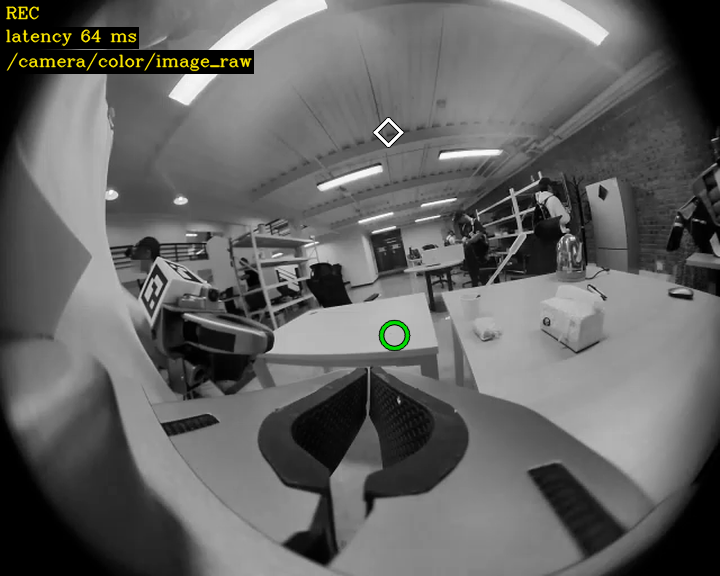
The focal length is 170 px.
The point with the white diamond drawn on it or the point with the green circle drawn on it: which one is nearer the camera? point with the green circle drawn on it
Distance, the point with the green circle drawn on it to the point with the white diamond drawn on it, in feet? 9.7
